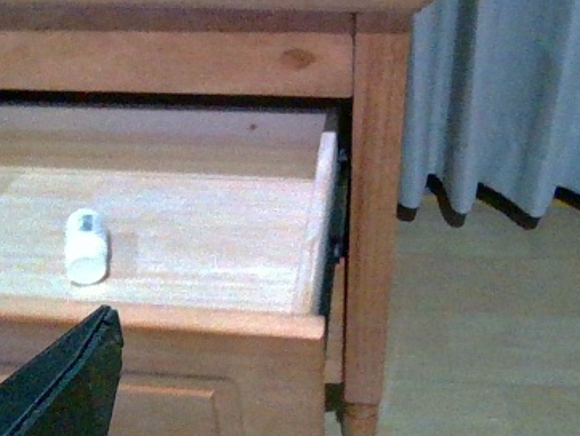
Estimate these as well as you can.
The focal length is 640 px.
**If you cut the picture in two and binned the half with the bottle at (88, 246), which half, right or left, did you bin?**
Left.

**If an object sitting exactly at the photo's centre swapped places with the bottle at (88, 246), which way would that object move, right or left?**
Left.

